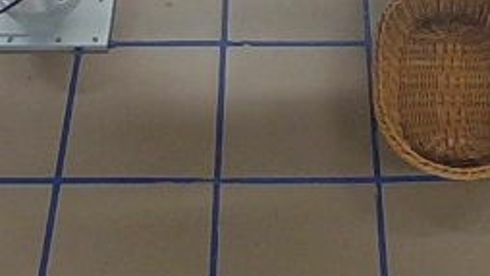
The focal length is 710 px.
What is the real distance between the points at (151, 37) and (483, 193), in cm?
58.6
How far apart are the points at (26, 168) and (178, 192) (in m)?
0.236
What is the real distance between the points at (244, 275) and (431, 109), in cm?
37.7
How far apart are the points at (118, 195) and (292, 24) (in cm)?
39.7
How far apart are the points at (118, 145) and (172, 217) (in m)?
0.147
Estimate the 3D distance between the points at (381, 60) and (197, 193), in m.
0.343
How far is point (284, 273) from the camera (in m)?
0.995
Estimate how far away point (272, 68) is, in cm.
115.8
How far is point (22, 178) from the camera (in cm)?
106.6
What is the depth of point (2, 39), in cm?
117.5
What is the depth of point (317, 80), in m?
1.148
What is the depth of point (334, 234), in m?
1.023
